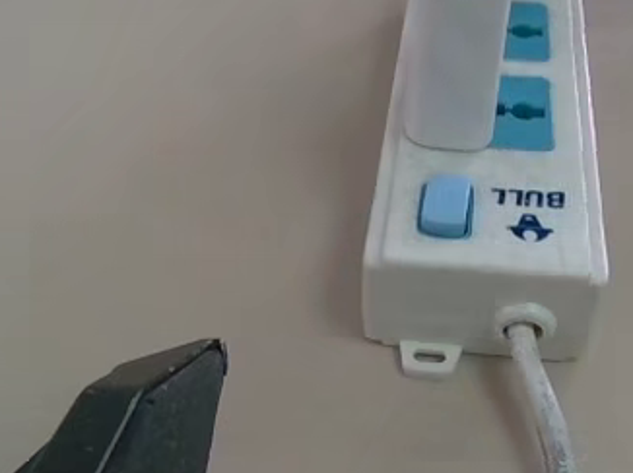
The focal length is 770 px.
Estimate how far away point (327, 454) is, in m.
0.189
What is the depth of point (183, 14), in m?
0.298
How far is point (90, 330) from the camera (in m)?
0.209
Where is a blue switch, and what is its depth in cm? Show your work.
Position in the image: (447, 198)
Edges: (420, 206), (472, 206)
Apparent size = 472 − 420 = 52 px
True size ≈ 1.3 cm
Depth = focal length × true size ÷ apparent size = 770 × 1.3 ÷ 52 = 19.2 cm
